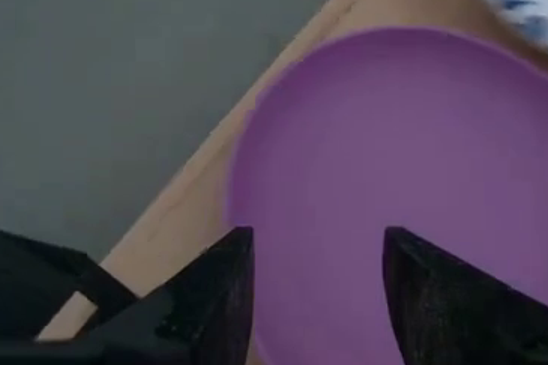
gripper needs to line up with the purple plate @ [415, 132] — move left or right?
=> Right
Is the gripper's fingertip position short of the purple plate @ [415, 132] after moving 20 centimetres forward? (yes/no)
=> No
